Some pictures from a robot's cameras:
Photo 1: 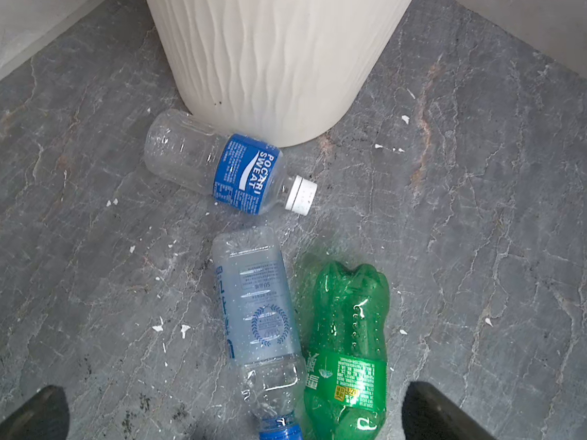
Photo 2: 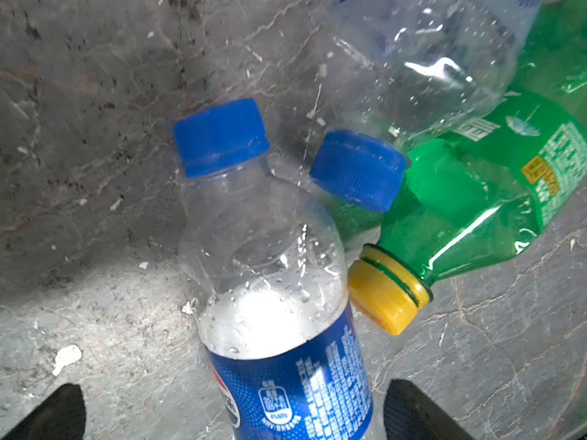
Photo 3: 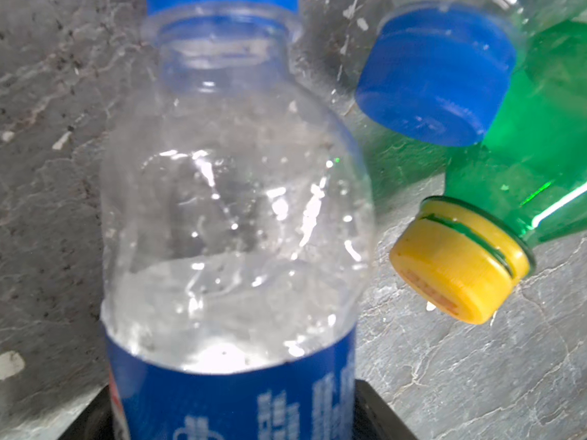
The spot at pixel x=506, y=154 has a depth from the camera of 4 inches.
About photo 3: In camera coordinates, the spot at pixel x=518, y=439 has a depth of 9 inches.
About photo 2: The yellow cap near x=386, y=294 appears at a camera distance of 6 inches.
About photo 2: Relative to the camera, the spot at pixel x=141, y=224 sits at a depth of 5 inches.
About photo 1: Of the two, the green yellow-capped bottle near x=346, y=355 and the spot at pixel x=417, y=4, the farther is the spot at pixel x=417, y=4.
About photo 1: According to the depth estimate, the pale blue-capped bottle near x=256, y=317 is 10 inches from the camera.
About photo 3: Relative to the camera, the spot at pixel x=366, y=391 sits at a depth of 4 inches.
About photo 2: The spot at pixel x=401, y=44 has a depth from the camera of 4 inches.
